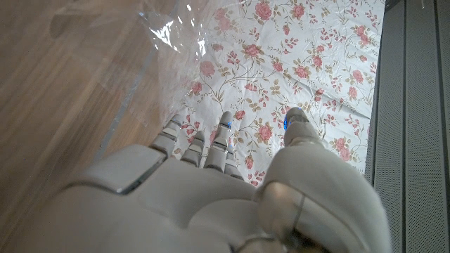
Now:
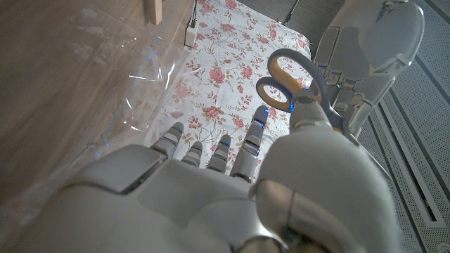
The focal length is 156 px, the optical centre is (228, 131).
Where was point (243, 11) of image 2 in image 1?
out of view
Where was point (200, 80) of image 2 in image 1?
[244, 14]
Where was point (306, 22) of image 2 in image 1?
out of view
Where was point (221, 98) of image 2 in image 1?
[263, 36]
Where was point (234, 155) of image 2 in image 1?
[267, 97]
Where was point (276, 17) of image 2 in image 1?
out of view
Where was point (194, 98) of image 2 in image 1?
[236, 33]
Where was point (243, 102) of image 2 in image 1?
[287, 45]
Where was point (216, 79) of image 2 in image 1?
[261, 14]
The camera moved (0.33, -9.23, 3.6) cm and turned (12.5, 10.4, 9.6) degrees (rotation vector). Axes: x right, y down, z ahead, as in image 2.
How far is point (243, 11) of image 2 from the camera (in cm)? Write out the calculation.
Same point in image 1: out of view, so can't triangulate
Depth by eye: about 105.2 cm
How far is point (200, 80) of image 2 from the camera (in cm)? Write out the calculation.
Same point in image 1: (244, 14)
Lens distortion: small, but non-square pixels can throw off triangulation
Depth by eye: about 74.0 cm
